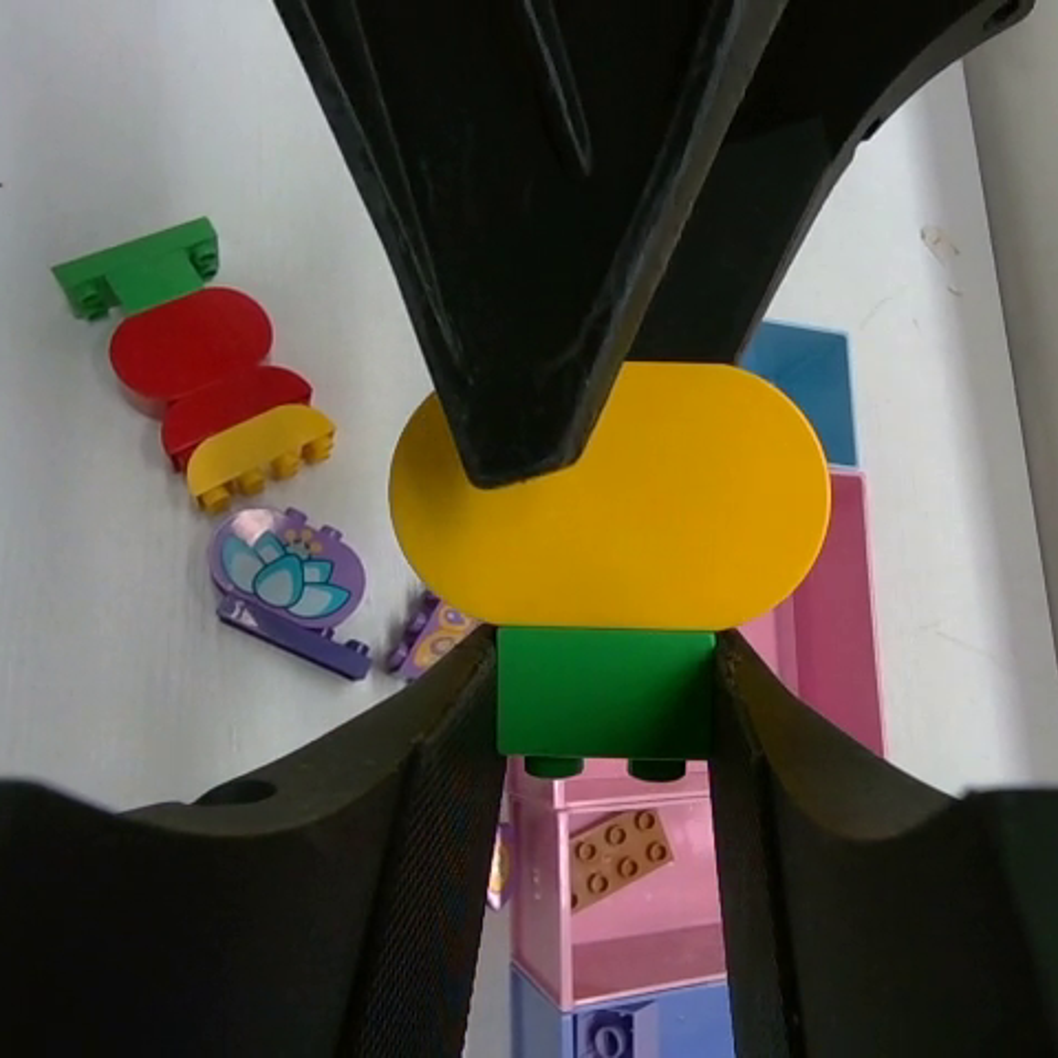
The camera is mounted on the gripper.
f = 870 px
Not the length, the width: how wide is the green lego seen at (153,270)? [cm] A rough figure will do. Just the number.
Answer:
3
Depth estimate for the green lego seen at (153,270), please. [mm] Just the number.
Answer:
352
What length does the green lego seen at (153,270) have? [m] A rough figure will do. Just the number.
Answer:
0.06
